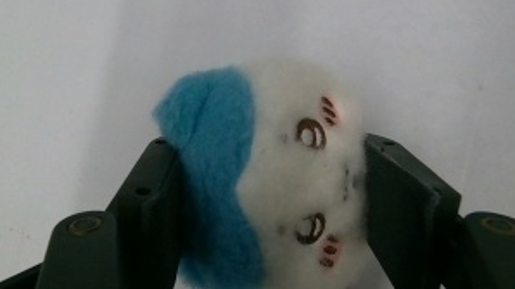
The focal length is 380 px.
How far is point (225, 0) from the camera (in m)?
0.130
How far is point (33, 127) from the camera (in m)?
0.139
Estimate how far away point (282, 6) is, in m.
0.127
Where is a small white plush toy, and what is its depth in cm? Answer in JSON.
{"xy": [287, 186], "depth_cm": 7.3}
